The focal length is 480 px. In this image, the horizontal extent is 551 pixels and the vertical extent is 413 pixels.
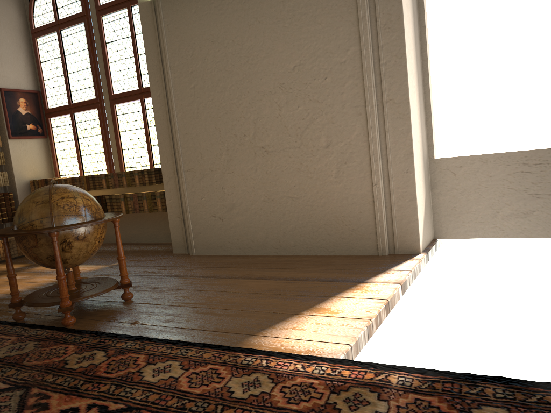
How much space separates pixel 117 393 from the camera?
3.10 m

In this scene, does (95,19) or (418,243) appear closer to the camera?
(418,243)

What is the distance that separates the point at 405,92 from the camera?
579 centimetres

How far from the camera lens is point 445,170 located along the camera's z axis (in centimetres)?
659

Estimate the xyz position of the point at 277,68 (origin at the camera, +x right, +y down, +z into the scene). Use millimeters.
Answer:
(33, -1994, 6424)

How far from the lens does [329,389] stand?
284cm

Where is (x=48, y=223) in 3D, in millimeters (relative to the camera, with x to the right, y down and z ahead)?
(-2212, 77, 4652)

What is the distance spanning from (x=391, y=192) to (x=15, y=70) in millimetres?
8116

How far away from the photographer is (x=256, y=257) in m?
6.88

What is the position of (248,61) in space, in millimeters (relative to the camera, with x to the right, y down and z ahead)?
(-369, -2142, 6613)

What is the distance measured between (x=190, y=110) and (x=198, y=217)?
1.64m

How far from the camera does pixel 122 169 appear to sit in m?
9.31

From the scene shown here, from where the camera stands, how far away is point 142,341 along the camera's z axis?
3.98 metres

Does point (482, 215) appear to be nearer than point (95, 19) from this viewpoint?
Yes

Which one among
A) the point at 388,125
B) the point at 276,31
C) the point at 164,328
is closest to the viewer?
the point at 164,328

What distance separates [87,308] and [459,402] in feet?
13.3

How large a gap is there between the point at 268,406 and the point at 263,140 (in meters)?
4.53

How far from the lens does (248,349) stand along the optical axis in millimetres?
3558

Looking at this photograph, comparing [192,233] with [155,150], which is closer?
[192,233]

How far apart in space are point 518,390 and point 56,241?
158 inches

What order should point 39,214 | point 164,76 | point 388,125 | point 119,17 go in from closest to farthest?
1. point 39,214
2. point 388,125
3. point 164,76
4. point 119,17

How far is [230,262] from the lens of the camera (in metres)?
6.79

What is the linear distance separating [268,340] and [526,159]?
4.36 meters
